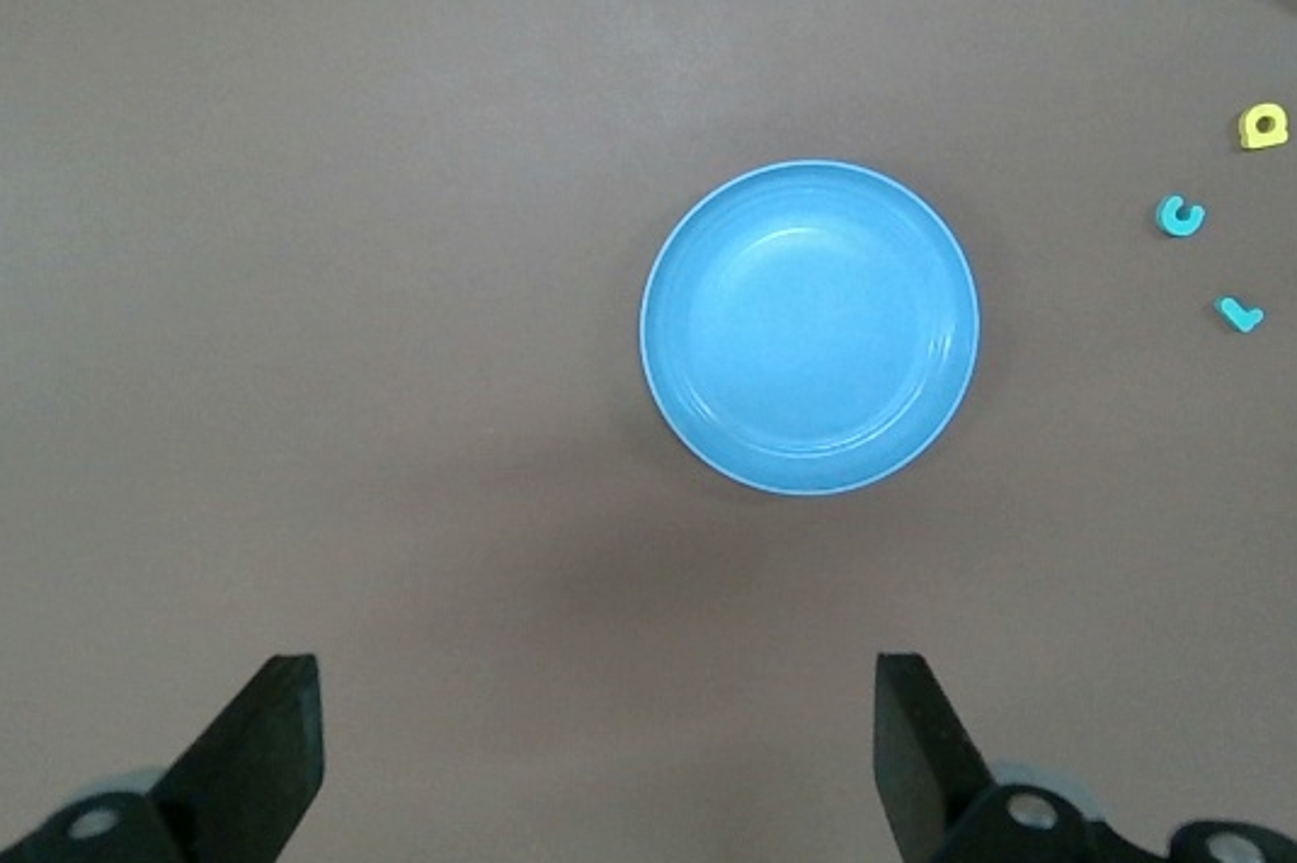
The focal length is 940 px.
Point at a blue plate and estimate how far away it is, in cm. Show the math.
Location: (810, 313)
Edges: (641, 327), (978, 327)
Size in the image = 978 − 641 = 337 px
True size ≈ 19.7 cm
Distance from the camera = focal length × true size ÷ size in the image = 940 × 19.7 ÷ 337 = 54.9 cm
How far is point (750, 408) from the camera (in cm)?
57.0
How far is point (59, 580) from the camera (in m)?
0.594
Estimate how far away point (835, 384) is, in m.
0.569
